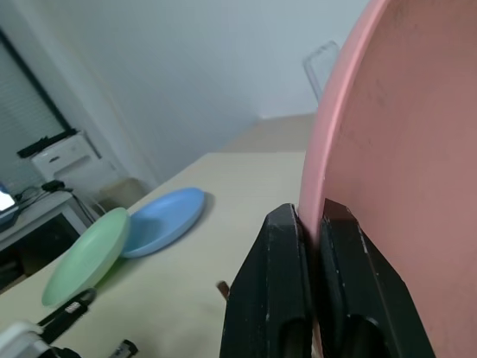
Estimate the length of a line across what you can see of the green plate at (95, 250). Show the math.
Physical size ~ 19.1 cm
Edges: (46, 306), (128, 215)
Apparent size = sqrt((128 - 46)**2 + (306 - 215)**2) = 122 px
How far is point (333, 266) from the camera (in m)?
0.067
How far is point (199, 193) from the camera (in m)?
0.652
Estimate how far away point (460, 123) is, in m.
0.143
